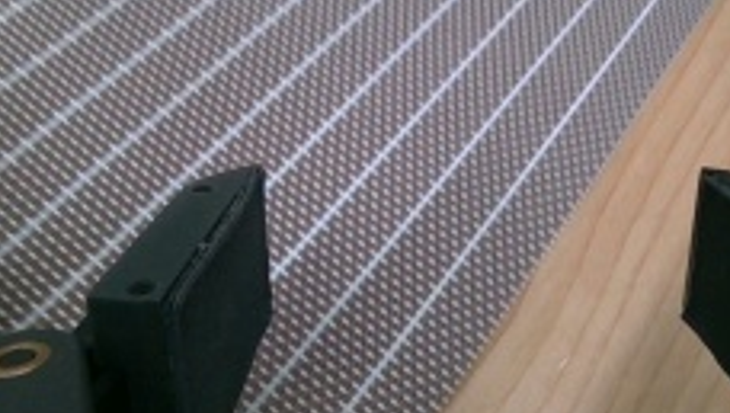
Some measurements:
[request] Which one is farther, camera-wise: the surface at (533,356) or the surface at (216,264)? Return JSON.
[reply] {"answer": "surface at (533,356)"}
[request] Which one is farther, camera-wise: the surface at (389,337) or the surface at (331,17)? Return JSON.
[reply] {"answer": "surface at (331,17)"}
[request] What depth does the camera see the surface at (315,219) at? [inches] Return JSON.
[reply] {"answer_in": 5.3}
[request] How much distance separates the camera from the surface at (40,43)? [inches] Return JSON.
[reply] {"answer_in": 5.6}
